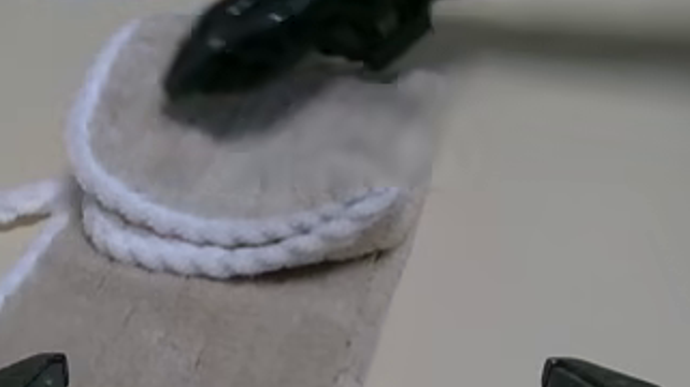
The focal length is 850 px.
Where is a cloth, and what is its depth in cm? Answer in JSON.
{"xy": [295, 173], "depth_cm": 29.4}
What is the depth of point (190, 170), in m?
0.296
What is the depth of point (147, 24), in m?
0.331
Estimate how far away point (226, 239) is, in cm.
27.0
